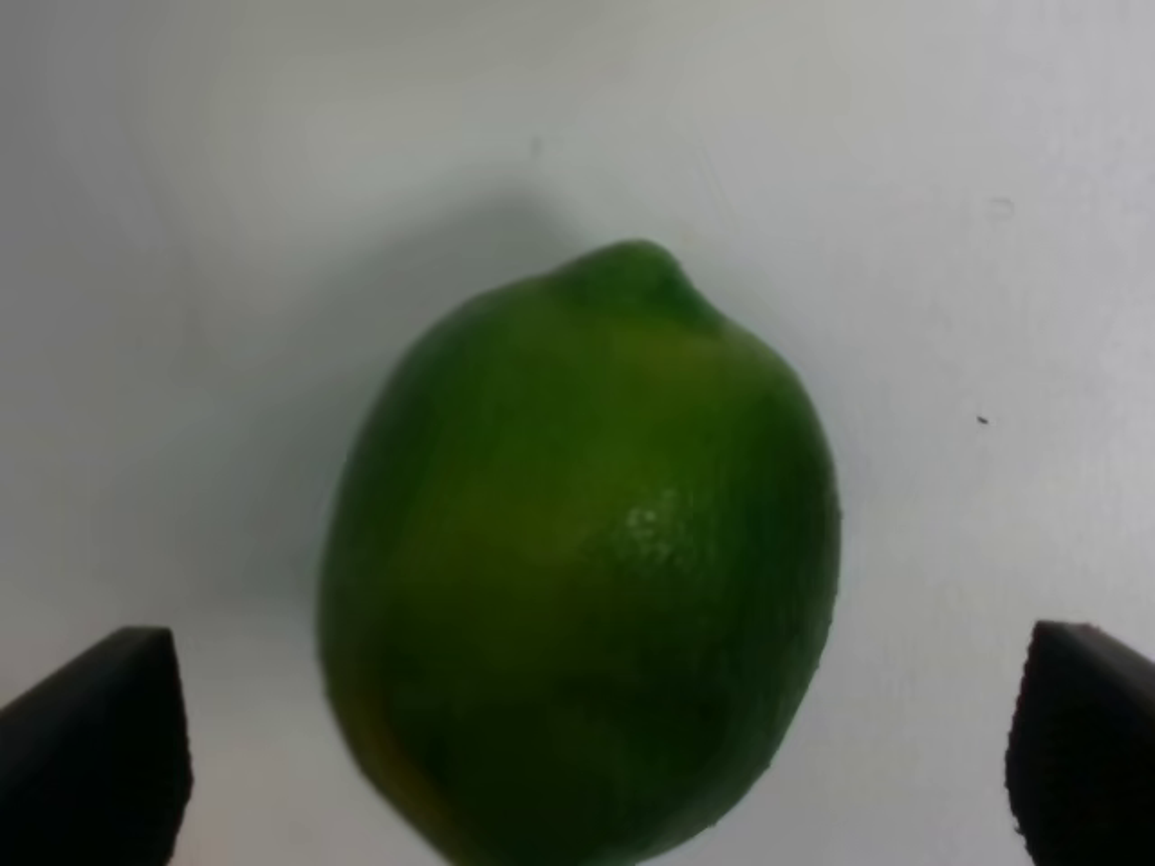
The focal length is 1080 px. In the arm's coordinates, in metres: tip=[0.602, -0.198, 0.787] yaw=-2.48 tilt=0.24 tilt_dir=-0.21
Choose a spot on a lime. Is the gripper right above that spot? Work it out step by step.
Lime: at (583, 561)
Where the gripper would land: (615, 718)
Error right in the picture: about -0.003 m
Error up in the picture: about 0.017 m
Picture right, in the arm's axes = (cos(yaw), sin(yaw)) = (cos(-2.48), sin(-2.48)) = (-0.789, -0.614)
Picture up, in the arm's axes = (-sin(yaw), cos(yaw)) = (0.614, -0.789)
Move = error right * picture right + error up * picture up = -0.003 * (-0.789, -0.614) + 0.017 * (0.614, -0.789) = (0.013, -0.012) m
Goal = tip + move = (0.602, -0.198) + (0.013, -0.012) = (0.615, -0.210) m
Length of the move = sqrt(0.013^2 + (-0.012)^2) = 0.018 m
Lined up (within 0.02 m)? 0.018 < 0.02, so yes
